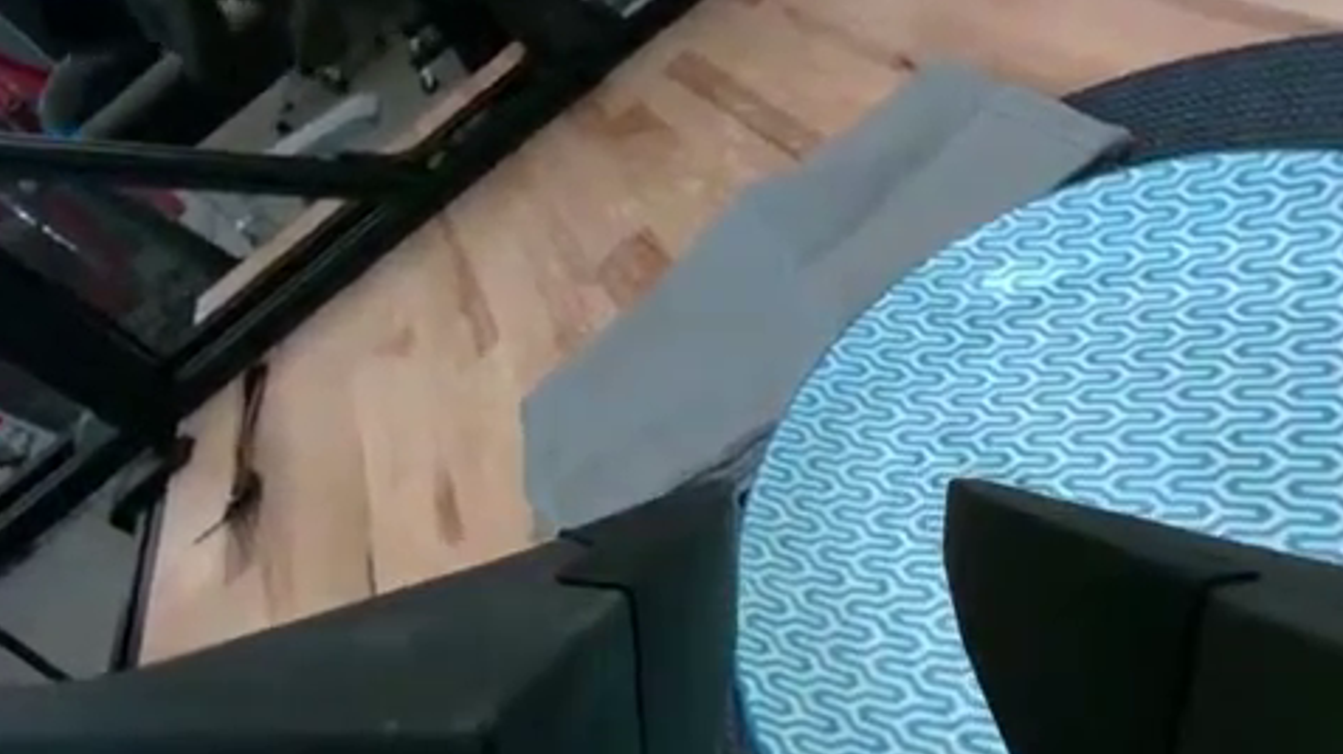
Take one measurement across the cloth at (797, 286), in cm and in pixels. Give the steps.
True size ~ 23.5 cm
Edges: (539, 514), (1021, 90)
Apparent size = sqrt((1021 - 539)**2 + (514 - 90)**2) = 642 px
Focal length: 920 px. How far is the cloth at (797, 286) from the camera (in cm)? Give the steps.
Distance = focal length * true size / apparent size = 920 * 23.5 / 642 = 33.7 cm
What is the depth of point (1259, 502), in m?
0.204
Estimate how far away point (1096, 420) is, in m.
0.240
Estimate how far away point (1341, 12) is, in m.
0.302
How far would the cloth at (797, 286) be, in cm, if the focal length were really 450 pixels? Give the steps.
Distance = focal length * true size / apparent size = 450 * 23.5 / 642 = 16.5 cm
